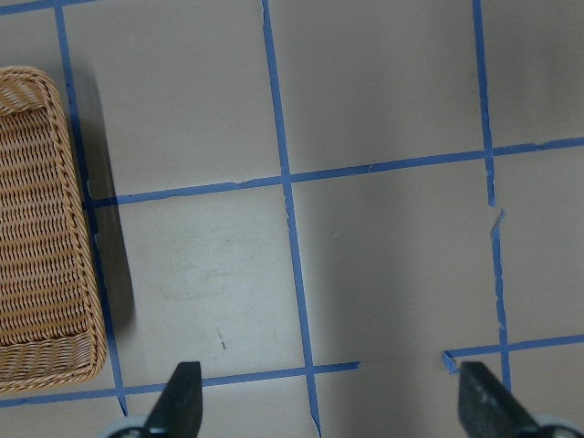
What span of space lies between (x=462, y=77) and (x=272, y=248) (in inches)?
11.76

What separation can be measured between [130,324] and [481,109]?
1.622ft

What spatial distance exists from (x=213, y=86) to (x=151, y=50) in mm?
82

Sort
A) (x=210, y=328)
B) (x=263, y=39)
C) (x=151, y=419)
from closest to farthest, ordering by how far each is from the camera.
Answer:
(x=151, y=419), (x=263, y=39), (x=210, y=328)

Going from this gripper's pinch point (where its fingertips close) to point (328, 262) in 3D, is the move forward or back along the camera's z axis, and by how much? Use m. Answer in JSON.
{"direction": "forward", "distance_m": 0.352}

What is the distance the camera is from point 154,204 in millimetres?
509

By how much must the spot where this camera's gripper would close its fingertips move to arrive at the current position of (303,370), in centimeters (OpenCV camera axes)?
(-0.1, 12.8, 36.4)

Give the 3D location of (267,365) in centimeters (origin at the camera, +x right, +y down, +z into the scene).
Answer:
(-3.3, 18.0, 52.5)

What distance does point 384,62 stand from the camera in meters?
0.489

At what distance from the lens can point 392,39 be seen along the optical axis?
48.7 centimetres

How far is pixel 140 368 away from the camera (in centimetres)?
52.8

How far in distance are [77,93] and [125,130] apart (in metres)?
0.071

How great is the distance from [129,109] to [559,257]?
0.543m

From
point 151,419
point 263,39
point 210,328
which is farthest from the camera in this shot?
point 210,328

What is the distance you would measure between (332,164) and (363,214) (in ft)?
0.231

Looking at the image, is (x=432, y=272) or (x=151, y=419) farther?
(x=432, y=272)

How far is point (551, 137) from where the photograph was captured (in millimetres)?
495

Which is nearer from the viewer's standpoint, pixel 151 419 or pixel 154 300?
pixel 151 419

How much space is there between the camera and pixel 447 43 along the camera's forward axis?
486mm

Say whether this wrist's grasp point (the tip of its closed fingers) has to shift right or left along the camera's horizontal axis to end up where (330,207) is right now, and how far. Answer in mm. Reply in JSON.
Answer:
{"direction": "right", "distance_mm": 31}

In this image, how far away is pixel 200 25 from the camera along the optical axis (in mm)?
489

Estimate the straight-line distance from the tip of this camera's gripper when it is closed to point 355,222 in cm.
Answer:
35.6

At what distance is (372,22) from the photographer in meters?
0.486

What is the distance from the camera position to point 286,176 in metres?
0.503

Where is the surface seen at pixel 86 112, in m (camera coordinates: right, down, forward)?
(-0.246, -0.128, 0.500)

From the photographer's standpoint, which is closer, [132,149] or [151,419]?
[151,419]

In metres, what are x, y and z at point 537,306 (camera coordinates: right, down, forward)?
(0.296, 0.104, 0.513)
